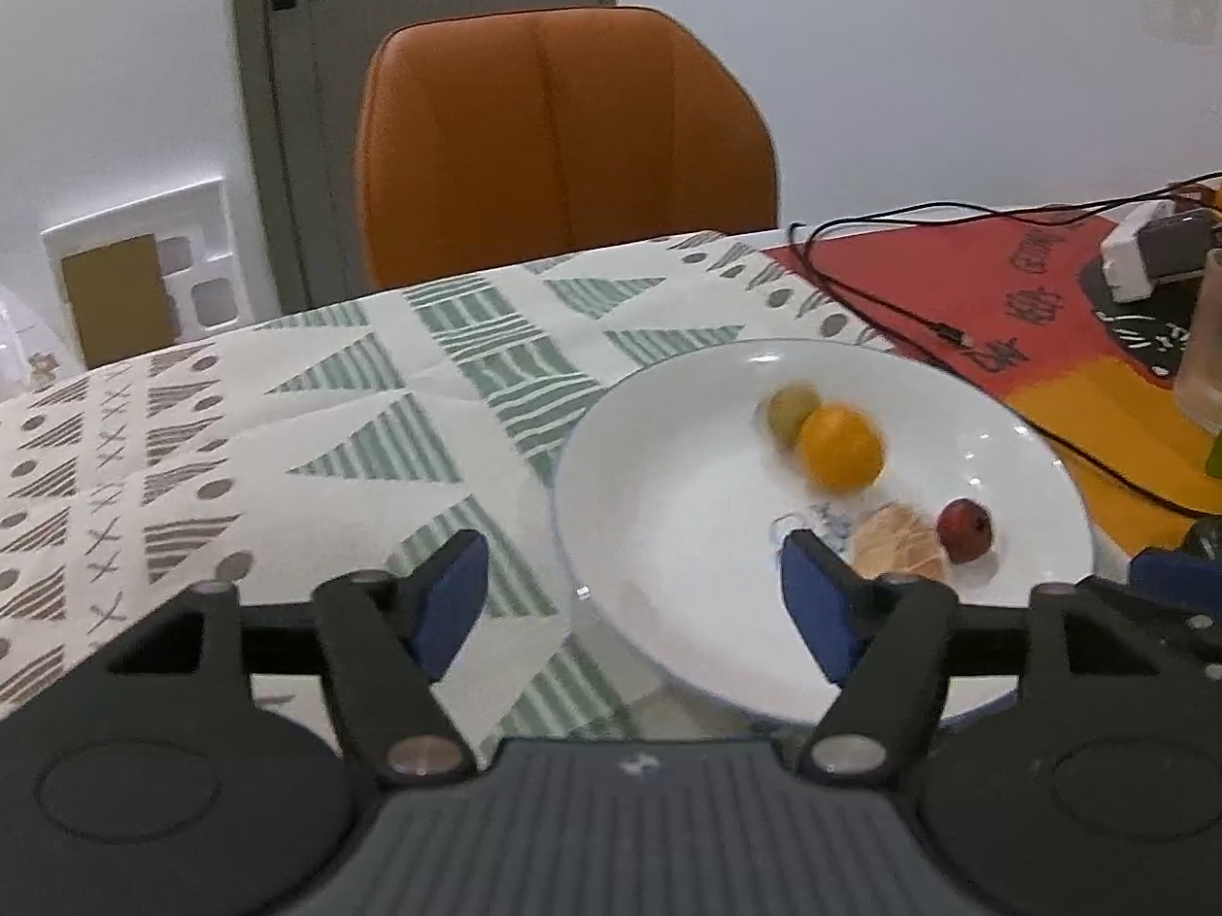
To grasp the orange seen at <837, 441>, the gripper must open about 0.03 m.
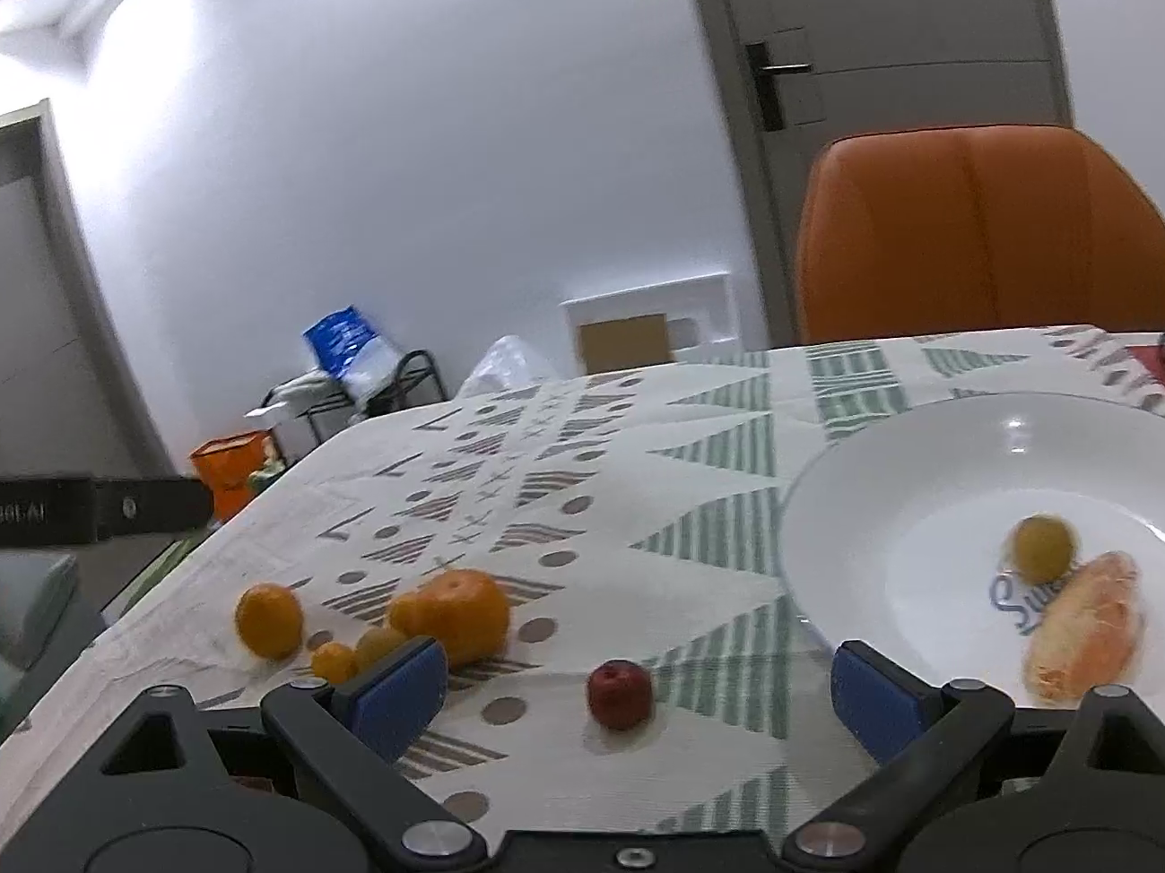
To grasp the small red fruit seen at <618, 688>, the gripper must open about 0.02 m.
